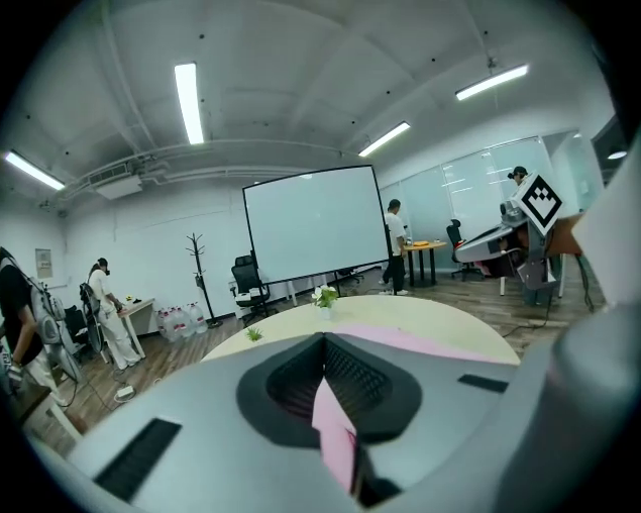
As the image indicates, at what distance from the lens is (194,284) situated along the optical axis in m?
2.35

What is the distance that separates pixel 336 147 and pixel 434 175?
8.340ft

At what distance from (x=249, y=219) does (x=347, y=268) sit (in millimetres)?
957

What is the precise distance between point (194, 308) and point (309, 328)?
110.20 inches

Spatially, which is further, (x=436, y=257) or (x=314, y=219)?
(x=436, y=257)

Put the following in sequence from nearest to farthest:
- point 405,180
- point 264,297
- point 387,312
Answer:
point 387,312 → point 264,297 → point 405,180

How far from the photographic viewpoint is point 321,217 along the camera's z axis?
4.156 feet

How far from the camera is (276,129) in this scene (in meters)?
2.66

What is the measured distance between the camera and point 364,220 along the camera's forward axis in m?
1.28

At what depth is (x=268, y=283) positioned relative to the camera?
4.254 ft

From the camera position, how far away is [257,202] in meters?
1.23

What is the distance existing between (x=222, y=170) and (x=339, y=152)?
233.2 centimetres

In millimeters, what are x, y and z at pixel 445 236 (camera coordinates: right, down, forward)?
(2710, -433, 2746)

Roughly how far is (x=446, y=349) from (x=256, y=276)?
1.30m

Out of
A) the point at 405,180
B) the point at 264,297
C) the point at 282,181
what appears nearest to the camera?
the point at 282,181

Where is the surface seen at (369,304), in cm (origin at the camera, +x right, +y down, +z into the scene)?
(24.8, 24.0, 72.2)

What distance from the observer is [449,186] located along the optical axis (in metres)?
2.45

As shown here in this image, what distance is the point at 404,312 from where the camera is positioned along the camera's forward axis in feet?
1.85

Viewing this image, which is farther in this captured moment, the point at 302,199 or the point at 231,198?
the point at 231,198

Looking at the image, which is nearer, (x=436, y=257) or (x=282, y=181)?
(x=282, y=181)

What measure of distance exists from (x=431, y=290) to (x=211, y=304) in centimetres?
402.3

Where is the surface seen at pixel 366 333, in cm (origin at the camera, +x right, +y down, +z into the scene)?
(16.1, 26.8, 48.2)

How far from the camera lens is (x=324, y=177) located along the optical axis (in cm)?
123.7
